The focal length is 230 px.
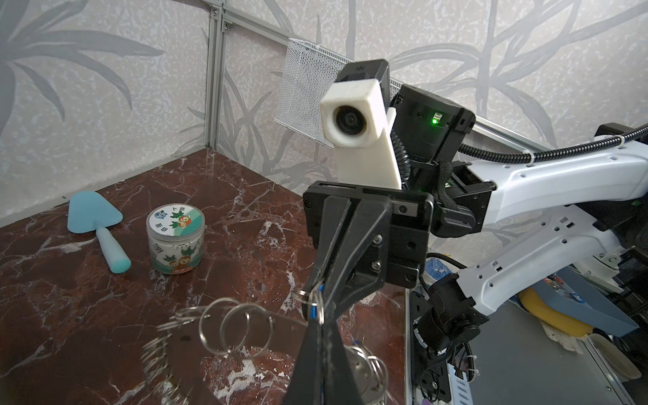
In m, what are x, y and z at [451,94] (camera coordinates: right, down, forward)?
(0.310, -0.241, 0.550)

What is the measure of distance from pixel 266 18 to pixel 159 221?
545mm

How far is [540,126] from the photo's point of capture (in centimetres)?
52.4

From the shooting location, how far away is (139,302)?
35.4cm

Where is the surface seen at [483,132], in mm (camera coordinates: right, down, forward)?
(384, -154, 542)

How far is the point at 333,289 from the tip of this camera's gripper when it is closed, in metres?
0.032

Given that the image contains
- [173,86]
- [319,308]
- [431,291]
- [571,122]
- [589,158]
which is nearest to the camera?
[319,308]

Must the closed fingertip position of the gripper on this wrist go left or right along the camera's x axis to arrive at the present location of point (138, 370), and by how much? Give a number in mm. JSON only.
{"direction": "left", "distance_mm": 239}

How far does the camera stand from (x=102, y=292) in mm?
348

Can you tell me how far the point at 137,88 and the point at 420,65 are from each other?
0.662m

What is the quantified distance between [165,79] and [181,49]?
3.26 inches

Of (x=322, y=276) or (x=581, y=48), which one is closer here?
(x=322, y=276)

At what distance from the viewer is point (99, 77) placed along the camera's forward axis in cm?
44.8

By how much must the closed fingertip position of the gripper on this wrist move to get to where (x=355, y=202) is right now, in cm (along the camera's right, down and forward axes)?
(2.5, -5.0, 7.3)

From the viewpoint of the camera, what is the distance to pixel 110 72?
0.460 metres

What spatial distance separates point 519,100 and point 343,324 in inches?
23.70

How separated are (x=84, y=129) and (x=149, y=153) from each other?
15.5 centimetres

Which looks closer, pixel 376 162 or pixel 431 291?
pixel 376 162

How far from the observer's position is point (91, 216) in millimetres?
418

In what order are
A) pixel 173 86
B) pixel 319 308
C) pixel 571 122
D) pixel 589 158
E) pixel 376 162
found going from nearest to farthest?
pixel 319 308, pixel 376 162, pixel 589 158, pixel 571 122, pixel 173 86

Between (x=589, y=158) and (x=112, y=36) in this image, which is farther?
(x=112, y=36)

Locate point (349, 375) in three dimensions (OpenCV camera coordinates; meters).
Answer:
(0.007, 0.046, 0.065)

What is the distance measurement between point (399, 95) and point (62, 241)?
55.9 centimetres

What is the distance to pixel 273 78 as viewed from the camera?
660 millimetres

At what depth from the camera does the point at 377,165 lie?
170mm

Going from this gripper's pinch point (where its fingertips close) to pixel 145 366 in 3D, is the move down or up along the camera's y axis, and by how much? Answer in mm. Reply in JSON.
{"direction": "down", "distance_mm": 154}

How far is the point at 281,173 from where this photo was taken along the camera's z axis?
79.1cm
